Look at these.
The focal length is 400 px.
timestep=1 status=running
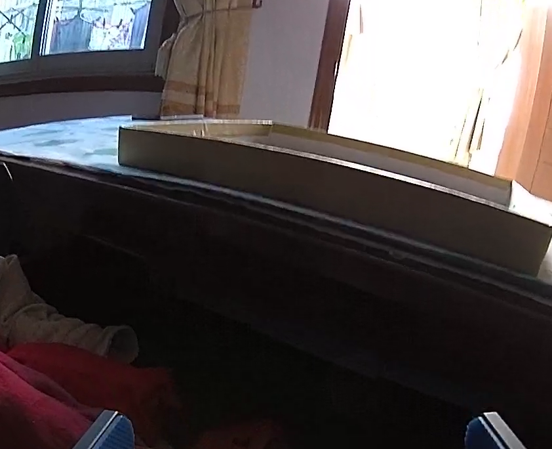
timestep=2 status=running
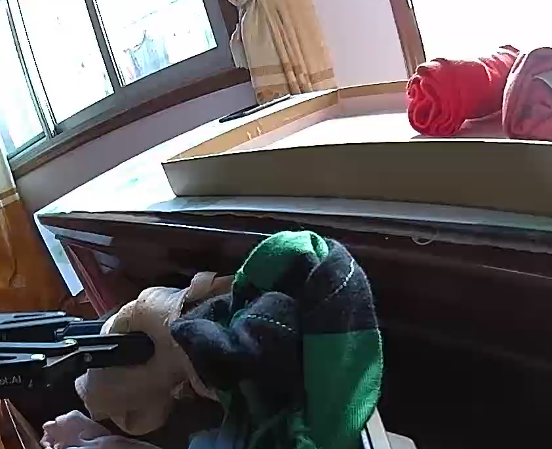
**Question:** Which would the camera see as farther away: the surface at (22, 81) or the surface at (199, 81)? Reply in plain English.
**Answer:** Between the surface at (22, 81) and the surface at (199, 81), the more distant from the lens is the surface at (22, 81).

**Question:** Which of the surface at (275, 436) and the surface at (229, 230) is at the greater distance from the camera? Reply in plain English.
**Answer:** In this photo, of the surface at (275, 436) and the surface at (229, 230), the more distant one is the surface at (229, 230).

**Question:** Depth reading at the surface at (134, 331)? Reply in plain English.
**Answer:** In camera coordinates, the surface at (134, 331) has a depth of 0.7 ft.

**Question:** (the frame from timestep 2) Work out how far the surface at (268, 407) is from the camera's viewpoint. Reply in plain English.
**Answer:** Looking through the camera, the surface at (268, 407) is about 0.3 ft away.

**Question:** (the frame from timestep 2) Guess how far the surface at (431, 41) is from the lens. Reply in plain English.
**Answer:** The scene depth at the surface at (431, 41) is 3.8 ft.

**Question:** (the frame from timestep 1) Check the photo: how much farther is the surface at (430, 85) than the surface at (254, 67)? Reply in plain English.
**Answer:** The difference in camera distance, the surface at (430, 85) minus the surface at (254, 67), is 4.1 ft.

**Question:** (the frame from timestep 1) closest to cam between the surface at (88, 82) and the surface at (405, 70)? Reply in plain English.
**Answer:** Of the surface at (88, 82) and the surface at (405, 70), the camera is closer to the surface at (88, 82).

